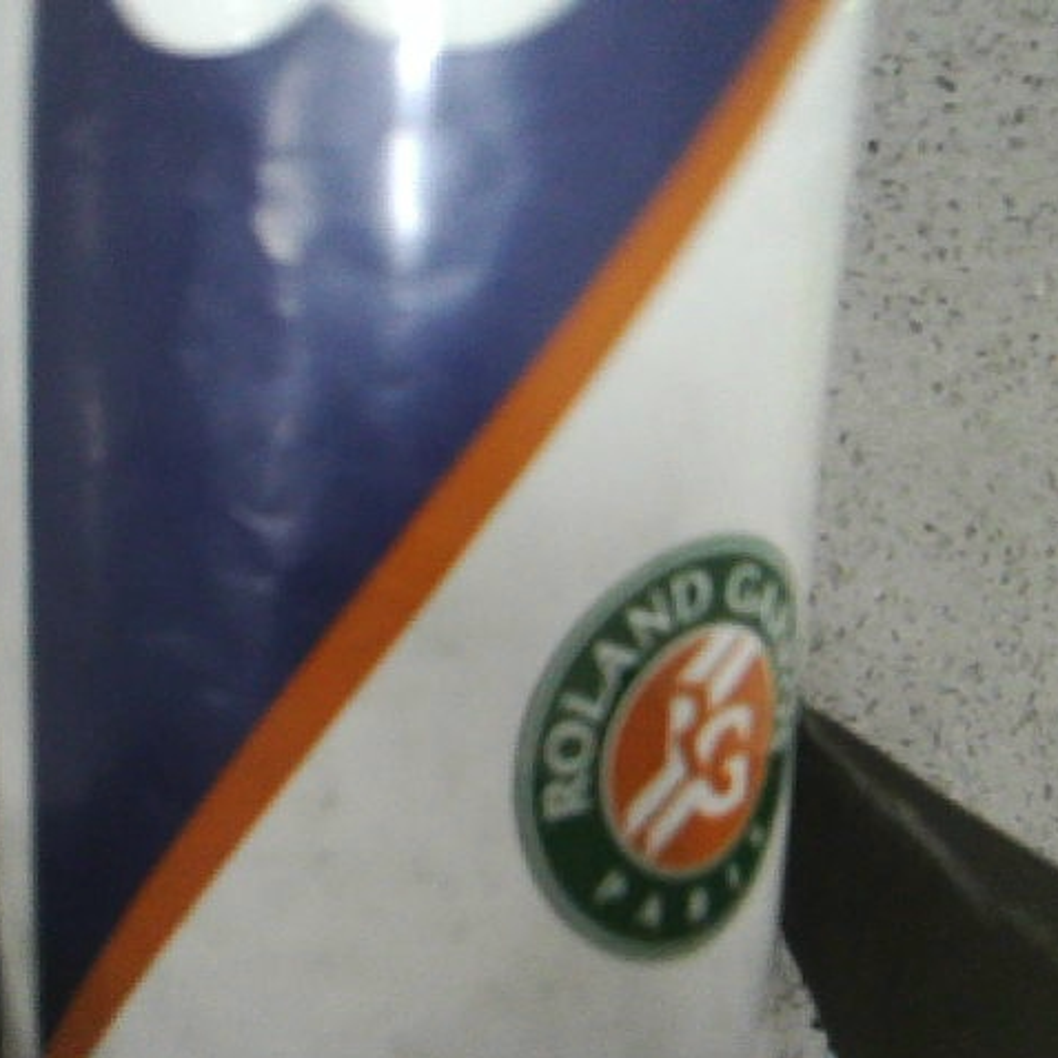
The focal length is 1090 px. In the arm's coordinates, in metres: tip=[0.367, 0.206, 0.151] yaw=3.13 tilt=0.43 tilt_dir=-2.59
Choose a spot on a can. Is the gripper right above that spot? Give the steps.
Can: pixel (407, 320)
Going straight down, the gripper lands at: (415, 806)
Gap right in the picture ≈ -0.018 m
Gap up in the picture ≈ 0.050 m
Picture right, in the arm's axes = (cos(yaw), sin(yaw)) = (cos(3.13), sin(3.13)) = (-1.000, 0.012)
Picture up, in the arm's axes = (-sin(yaw), cos(yaw)) = (-0.012, -1.000)
Move = gap right × picture right + gap up × picture up = -0.018 × (-1.000, 0.012) + 0.050 × (-0.012, -1.000) = (0.017, -0.050) m
New position = tip + move = (0.367, 0.206) + (0.017, -0.050) = (0.384, 0.156) m
Length of the move = √(0.017² + (-0.050)²) = 0.053 m
Lined up (within 0.02 m)? 0.053 ≥ 0.02, so no
